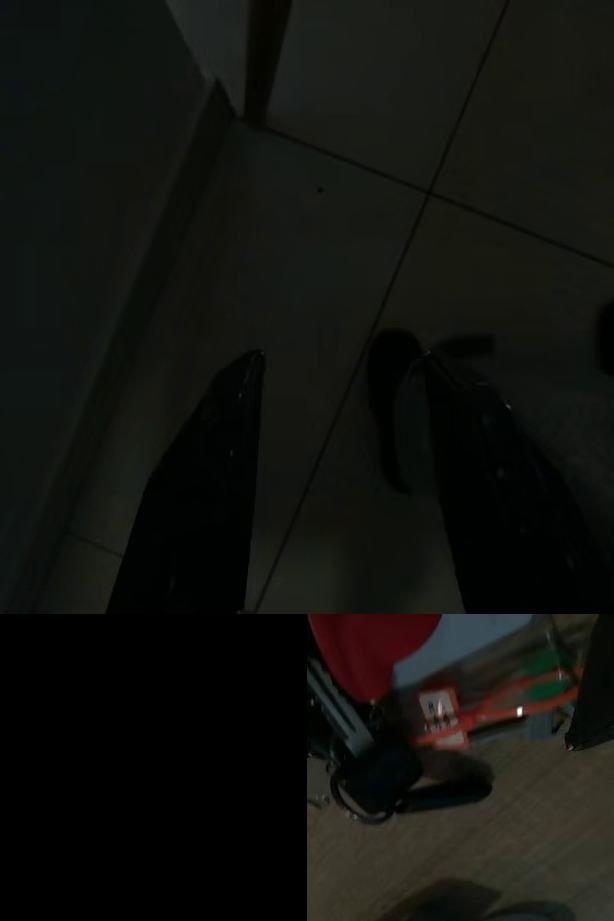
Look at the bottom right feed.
Query: Which is nearer to the camera, would you say: point (311, 843) or point (583, 692)? Return JSON.
Result: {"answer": "point (583, 692)"}
Query: Who is nearer to the camera, point (342, 626) or point (463, 817)? Return JSON.
Result: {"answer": "point (342, 626)"}
Query: What is the Euclidean distance between point (446, 741) and point (371, 633) in centimeters? No need to be exact. Return JSON.
Result: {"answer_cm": 6}
Query: Tell me how far into the scene point (371, 633) sits, measured from the camera. Measure in centimeters. No need to be exact. Return JSON.
Result: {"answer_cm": 12}
Query: Can you see whether point (613, 720) or point (446, 741) is farther from the camera? Return JSON.
Result: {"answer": "point (446, 741)"}
